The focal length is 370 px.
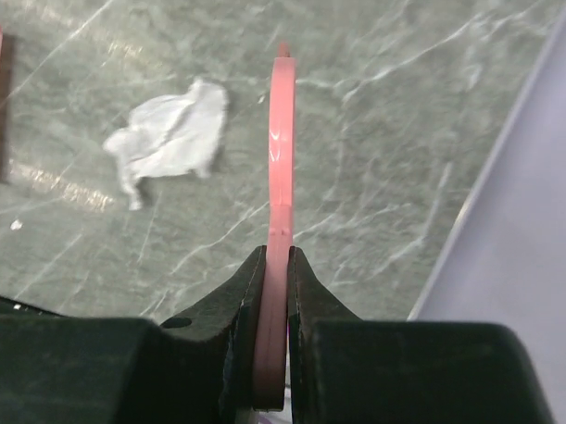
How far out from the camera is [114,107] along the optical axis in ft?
1.131

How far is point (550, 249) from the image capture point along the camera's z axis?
37.4 cm

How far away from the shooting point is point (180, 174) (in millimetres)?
365

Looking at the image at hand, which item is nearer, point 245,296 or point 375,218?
point 245,296

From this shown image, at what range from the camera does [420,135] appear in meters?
0.395

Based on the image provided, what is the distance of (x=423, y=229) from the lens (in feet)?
1.365

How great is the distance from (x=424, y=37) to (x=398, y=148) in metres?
0.118

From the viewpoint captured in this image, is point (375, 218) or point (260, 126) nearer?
point (260, 126)

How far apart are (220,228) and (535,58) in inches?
15.65

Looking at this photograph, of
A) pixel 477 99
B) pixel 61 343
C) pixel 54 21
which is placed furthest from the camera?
pixel 477 99

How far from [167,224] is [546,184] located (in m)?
0.407

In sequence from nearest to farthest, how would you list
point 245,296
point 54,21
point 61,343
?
point 61,343, point 245,296, point 54,21

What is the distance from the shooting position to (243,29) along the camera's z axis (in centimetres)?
34.9

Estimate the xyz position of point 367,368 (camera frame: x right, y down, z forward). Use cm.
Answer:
(0.8, 1.4, 3.3)

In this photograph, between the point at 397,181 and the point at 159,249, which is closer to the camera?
the point at 159,249

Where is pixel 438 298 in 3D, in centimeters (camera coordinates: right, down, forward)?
(19.1, 10.6, 44.1)

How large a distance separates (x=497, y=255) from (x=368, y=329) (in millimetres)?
452

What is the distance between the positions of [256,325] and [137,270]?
0.332m

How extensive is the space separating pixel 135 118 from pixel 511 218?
1.376ft

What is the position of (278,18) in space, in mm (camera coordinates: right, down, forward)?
(-4, -188, 352)

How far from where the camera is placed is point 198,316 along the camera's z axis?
81 millimetres

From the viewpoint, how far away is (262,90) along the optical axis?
0.362m

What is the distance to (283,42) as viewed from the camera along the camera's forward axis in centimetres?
35.2
